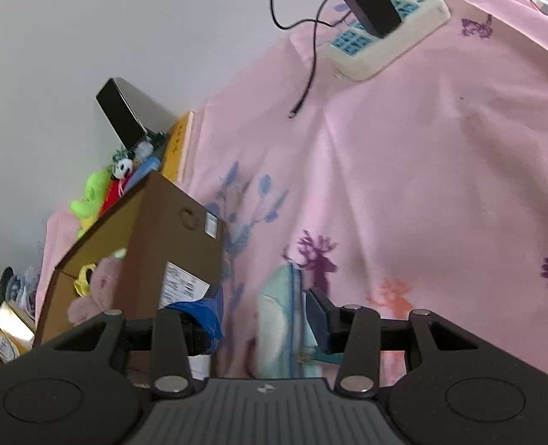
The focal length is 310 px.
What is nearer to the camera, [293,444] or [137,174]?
[293,444]

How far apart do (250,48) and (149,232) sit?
48.6 centimetres

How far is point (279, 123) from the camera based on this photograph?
0.409 m

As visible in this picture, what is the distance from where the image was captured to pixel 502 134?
191 mm

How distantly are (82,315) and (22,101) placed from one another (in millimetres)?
640

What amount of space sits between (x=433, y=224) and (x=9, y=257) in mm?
1482

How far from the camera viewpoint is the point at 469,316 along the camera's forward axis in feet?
0.518

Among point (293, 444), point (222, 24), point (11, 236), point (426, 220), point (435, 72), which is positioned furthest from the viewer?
point (11, 236)

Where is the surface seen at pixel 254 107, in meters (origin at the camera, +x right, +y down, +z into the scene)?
(-0.030, -0.185, 0.486)

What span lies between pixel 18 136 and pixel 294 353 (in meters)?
0.889

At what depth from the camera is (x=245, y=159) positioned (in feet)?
1.370

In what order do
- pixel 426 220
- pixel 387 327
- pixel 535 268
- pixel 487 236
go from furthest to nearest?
1. pixel 426 220
2. pixel 487 236
3. pixel 535 268
4. pixel 387 327

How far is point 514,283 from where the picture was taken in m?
0.147

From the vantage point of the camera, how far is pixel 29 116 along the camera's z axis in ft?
1.955

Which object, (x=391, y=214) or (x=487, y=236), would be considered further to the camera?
(x=391, y=214)

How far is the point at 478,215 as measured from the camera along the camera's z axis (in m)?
0.183

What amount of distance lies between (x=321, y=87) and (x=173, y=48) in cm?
36.5

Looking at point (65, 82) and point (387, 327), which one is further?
point (65, 82)

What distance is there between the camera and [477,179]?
195 millimetres

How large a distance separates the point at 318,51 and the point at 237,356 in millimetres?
442

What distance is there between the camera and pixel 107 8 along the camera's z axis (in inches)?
18.19

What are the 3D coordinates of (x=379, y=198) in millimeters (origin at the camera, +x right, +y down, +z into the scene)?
(85, -19, 246)

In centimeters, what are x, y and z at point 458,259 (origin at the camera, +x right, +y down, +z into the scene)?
(12.0, 2.5, 18.1)
